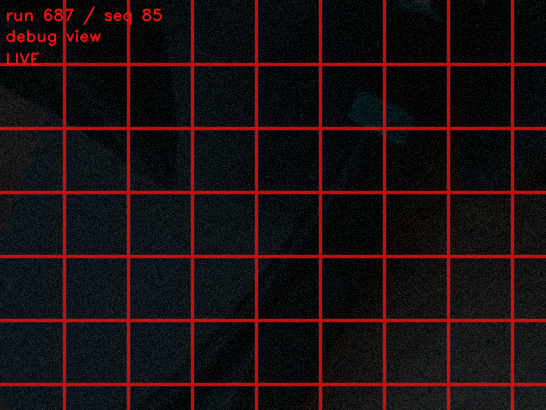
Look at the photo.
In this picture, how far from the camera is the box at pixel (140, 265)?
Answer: Close to 17.4 centimeters.
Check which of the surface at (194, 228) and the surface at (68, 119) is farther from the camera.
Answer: The surface at (194, 228) is further away.
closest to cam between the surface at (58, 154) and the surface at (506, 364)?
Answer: The surface at (506, 364), I think.
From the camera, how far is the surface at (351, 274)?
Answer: Roughly 16.2 centimeters from the viewpoint.
